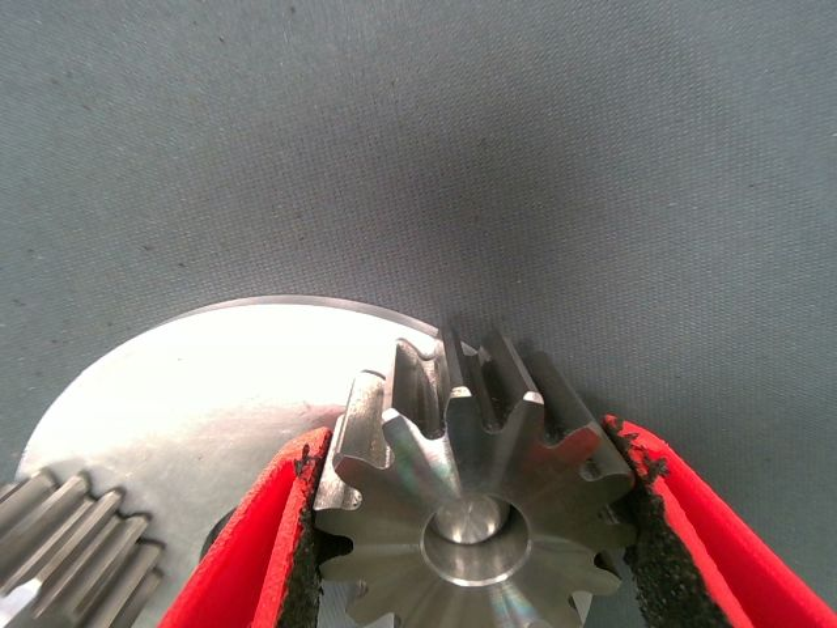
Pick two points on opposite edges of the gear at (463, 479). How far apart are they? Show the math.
Actual size ≈ 4.7 cm
Edges: (322, 479), (632, 479)
Size in pixels = 632 - 322 = 310 px
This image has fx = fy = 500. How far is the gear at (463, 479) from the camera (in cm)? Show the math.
Depth = focal length · actual size / size in pixels = 500 · 4.7 / 310 = 7.6 cm
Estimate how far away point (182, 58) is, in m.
0.09
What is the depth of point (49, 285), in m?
0.10
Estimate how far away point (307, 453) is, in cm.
8.7
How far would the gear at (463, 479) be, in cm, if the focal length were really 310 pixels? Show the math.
Depth = focal length · actual size / size in pixels = 310 · 4.7 / 310 = 4.7 cm
